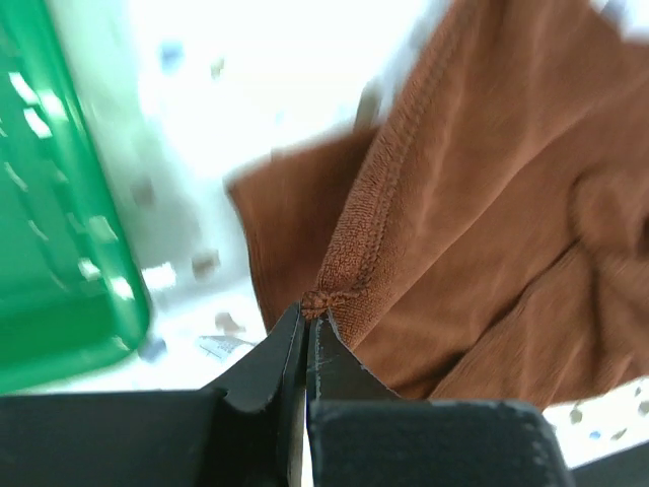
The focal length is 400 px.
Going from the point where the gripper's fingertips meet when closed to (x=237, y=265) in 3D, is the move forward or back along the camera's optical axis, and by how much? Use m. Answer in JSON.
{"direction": "forward", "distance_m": 0.060}

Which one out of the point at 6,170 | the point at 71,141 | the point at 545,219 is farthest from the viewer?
the point at 545,219

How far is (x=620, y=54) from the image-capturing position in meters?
0.23

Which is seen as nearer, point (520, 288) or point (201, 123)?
point (201, 123)

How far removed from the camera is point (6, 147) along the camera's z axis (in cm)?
16.7

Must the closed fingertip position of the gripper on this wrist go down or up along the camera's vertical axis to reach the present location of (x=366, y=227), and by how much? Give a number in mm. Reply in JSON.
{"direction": "up", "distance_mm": 32}

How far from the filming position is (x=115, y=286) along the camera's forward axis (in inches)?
5.32

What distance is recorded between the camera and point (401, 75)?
8.04 inches

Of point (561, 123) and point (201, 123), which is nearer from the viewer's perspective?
point (201, 123)

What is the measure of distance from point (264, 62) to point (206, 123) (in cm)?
4.0

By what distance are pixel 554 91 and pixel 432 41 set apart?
80mm

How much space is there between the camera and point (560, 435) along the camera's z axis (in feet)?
1.00

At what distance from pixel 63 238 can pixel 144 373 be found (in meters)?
0.08

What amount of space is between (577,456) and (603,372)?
0.343 feet

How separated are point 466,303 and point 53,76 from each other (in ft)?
0.74

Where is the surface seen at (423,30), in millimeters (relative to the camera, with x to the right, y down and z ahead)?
(47, -111, 202)

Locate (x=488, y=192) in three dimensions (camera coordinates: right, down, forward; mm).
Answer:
(81, -28, 203)

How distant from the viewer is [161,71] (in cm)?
17.7

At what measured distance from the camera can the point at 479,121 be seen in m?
0.20

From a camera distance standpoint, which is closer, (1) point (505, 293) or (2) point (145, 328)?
(2) point (145, 328)

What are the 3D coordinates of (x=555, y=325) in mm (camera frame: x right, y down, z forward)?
(148, 52, 259)

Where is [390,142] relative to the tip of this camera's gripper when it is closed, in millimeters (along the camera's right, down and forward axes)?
(32, -65, 6)

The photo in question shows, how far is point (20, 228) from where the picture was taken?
0.577ft

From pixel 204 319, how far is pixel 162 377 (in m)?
0.04

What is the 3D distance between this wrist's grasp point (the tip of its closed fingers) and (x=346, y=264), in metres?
0.02

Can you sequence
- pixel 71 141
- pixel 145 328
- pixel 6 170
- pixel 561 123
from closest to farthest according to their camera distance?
pixel 71 141
pixel 145 328
pixel 6 170
pixel 561 123

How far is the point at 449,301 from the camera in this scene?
0.780ft
